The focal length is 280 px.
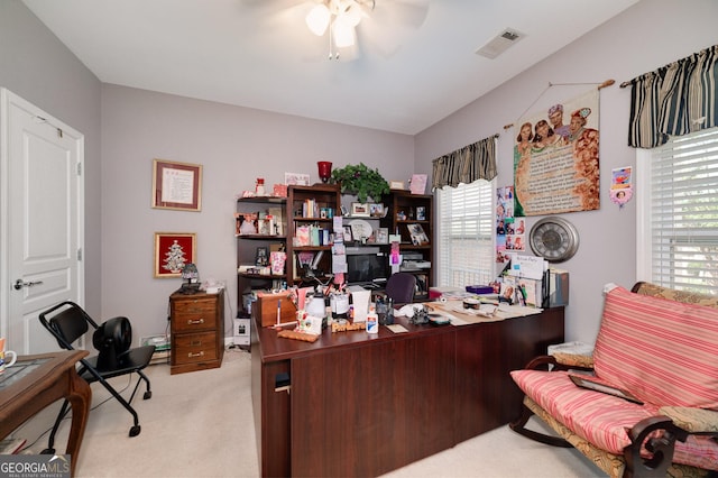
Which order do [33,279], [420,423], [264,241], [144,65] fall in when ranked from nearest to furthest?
[420,423], [33,279], [144,65], [264,241]

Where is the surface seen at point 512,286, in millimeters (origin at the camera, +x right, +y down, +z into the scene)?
(1287, 401, 2350)

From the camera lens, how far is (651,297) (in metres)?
1.65

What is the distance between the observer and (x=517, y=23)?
204 centimetres

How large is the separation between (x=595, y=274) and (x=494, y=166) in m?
1.34

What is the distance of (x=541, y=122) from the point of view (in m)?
2.48

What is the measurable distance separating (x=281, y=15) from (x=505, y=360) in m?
2.90

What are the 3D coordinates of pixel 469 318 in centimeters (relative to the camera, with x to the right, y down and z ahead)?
(76, 54, 193)

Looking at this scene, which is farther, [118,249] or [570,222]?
[118,249]

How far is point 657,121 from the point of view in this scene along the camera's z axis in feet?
5.75

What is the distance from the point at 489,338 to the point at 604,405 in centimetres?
62

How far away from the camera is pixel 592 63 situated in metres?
2.12

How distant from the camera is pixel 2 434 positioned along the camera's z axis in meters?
1.07

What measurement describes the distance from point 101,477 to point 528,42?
13.4 ft

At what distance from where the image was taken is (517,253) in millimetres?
2709

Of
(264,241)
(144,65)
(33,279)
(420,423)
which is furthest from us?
(264,241)

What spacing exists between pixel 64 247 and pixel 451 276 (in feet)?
12.9

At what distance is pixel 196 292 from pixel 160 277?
553 millimetres

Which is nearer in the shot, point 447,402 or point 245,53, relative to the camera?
point 447,402

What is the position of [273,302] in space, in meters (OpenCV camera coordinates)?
(-0.53, 0.39, 1.72)

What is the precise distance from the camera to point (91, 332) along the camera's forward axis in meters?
2.78

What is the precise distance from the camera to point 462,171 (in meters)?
3.30

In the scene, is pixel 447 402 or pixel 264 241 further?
pixel 264 241
